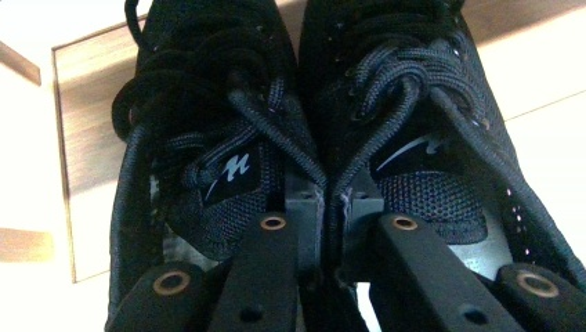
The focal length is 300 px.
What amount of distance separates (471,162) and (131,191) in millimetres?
103

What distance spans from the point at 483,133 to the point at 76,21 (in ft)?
0.991

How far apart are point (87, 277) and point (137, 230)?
0.408ft

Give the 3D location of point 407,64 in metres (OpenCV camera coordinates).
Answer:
(0.034, -0.031, 0.090)

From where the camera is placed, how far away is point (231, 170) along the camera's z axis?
0.096m

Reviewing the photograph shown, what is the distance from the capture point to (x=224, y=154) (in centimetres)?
9.5

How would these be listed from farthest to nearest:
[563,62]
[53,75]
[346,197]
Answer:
1. [53,75]
2. [563,62]
3. [346,197]

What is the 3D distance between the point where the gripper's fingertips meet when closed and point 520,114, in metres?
0.161

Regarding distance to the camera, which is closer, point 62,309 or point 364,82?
point 364,82

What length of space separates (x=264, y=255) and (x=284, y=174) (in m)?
0.033

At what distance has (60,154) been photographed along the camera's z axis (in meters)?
0.207

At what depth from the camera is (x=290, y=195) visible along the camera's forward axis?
3.20 inches

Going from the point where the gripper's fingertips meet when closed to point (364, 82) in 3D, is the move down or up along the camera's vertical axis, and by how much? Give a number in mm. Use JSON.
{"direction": "up", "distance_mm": 34}

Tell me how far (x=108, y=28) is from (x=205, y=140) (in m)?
0.213

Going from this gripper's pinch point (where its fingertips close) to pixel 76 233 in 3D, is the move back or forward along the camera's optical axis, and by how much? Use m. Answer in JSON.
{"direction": "forward", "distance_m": 0.076}

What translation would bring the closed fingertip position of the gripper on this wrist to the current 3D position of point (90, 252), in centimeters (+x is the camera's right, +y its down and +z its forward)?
(-13.5, 4.6, 7.1)

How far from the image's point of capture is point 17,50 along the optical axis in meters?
0.237

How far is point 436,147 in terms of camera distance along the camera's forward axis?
9.3 centimetres

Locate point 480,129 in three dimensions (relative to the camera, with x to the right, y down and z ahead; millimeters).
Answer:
(55, -11, 88)

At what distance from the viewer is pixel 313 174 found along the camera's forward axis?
0.085 metres

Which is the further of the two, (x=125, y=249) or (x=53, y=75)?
(x=53, y=75)

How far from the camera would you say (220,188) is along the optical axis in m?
0.096

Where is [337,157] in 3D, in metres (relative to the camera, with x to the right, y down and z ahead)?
(0.013, -0.003, 0.090)

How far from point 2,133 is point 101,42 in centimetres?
9.7

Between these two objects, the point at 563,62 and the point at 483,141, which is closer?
the point at 483,141

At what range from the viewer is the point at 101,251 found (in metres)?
0.184

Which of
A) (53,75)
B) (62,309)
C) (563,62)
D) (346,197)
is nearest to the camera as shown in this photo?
(346,197)
